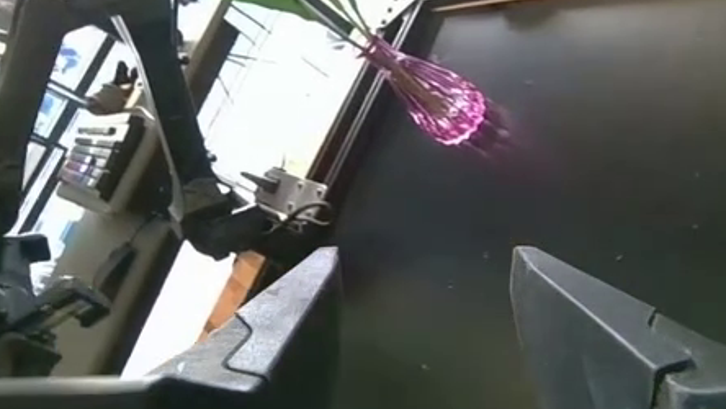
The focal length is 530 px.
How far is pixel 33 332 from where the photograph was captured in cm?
47.2

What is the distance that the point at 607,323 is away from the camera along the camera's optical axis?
7.1 centimetres

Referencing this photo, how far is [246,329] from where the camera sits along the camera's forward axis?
0.07 m

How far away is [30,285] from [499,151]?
469mm

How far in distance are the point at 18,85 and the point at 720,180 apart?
58.3 centimetres

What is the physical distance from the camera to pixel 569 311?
0.260ft

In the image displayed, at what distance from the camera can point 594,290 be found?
8.2 cm

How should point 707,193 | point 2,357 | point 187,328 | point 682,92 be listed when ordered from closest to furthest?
point 707,193 → point 682,92 → point 2,357 → point 187,328

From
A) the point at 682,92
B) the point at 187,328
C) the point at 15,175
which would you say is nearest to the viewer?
the point at 682,92

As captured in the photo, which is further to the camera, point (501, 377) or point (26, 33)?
point (26, 33)

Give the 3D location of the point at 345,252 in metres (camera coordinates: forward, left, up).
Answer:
(0.623, 0.019, -0.055)

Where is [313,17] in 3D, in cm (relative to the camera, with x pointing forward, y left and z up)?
(44.4, 4.2, 15.9)

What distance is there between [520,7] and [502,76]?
0.09 meters

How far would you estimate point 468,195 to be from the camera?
51.4cm

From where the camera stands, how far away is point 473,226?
492 millimetres

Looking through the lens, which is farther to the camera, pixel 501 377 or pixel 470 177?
pixel 470 177

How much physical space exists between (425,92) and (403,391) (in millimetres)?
282

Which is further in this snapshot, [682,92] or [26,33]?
[26,33]

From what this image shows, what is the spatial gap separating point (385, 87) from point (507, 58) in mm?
185

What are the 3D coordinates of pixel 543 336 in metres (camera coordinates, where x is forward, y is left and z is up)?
(0.090, -0.031, -0.022)

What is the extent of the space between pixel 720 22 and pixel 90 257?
1109mm

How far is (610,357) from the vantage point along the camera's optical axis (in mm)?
69

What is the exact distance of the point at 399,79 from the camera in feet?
1.68
